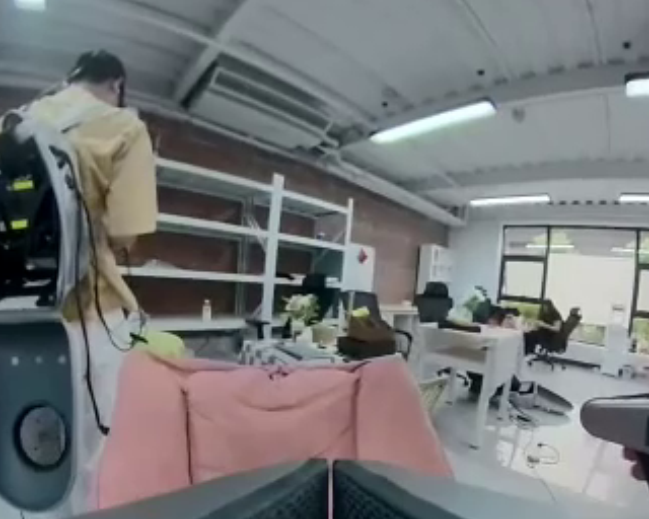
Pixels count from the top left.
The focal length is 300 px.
Which is further into the scene, the surface at 445,221 or the surface at 201,388?
(A) the surface at 445,221
(B) the surface at 201,388

(A)

What's the distance from my viewpoint to the surface at 445,211?
(A) 528 centimeters
(B) 297 centimeters

(A)

Give the 3D distance separating the surface at 376,94 and the surface at 445,211.
(A) 549 centimeters
(B) 304 centimeters
(C) 169 centimeters

(B)

What's the z-distance of the surface at 556,380 from the camera?
(A) 537 centimeters
(B) 341 centimeters

(B)

distance camera the surface at 272,276
(A) 593 centimeters
(B) 276 centimeters

(B)

What is the distance between the camera and the surface at 497,292?
(A) 526 centimeters
(B) 238 centimeters
(C) 782 centimeters
(D) 354 centimeters

(A)

Estimate how far the surface at 201,388 lies from the surface at 272,276 in the physical scene.
(A) 90 centimeters
(B) 223 centimeters
(C) 142 centimeters
(D) 57 centimeters

(B)

